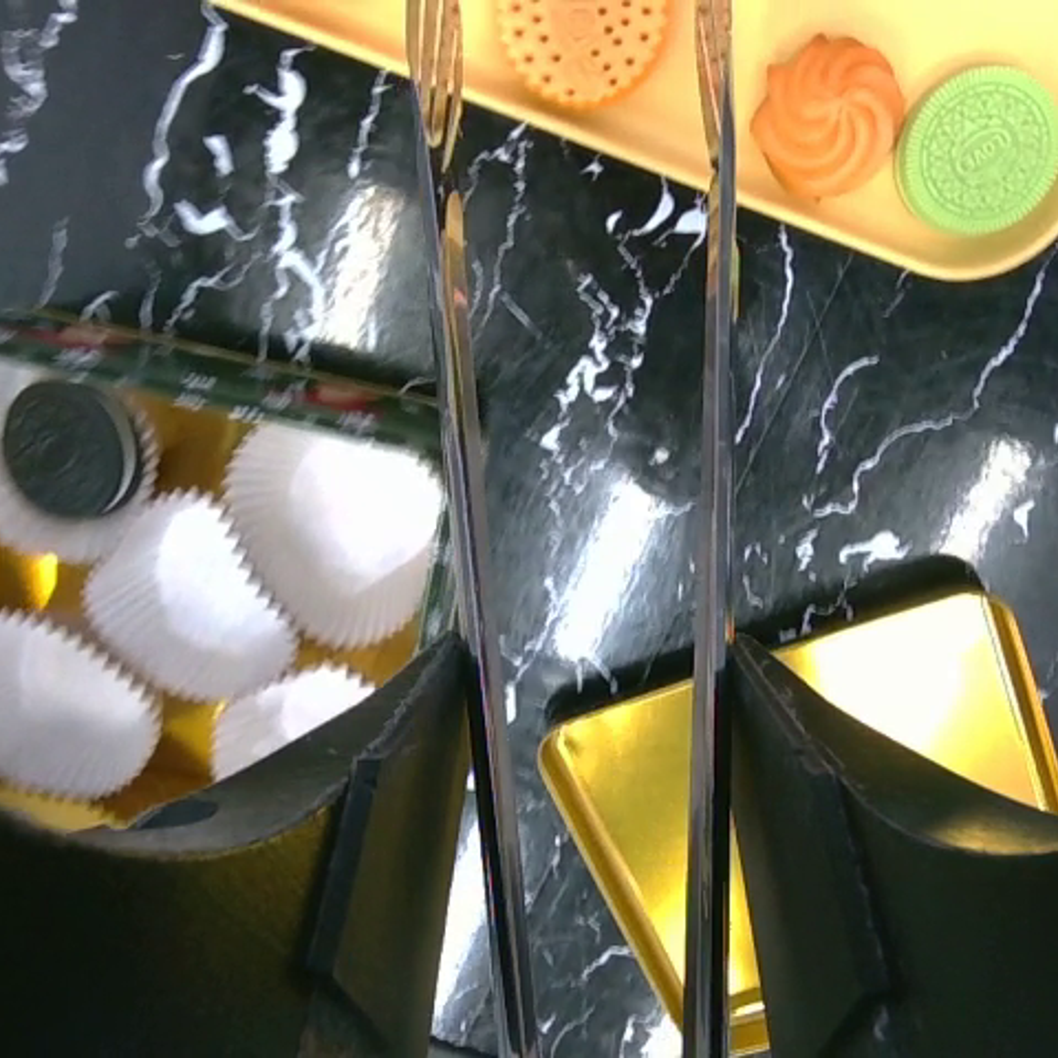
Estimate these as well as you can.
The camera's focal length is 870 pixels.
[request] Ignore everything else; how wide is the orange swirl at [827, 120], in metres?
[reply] 0.038 m
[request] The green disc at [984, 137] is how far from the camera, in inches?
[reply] 9.4 in
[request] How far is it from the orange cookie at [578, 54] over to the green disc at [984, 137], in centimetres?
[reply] 11.5 cm
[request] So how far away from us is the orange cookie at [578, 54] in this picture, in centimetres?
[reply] 23.5 cm
